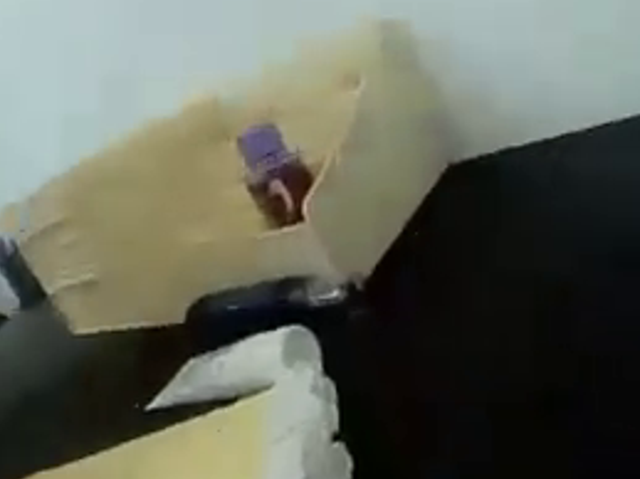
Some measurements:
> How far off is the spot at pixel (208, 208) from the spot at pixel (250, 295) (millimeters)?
Roughly 140 millimeters in a straight line.
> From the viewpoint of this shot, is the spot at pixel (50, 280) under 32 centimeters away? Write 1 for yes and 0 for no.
0
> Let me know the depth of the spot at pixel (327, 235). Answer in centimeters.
I'd say 28.7 centimeters.
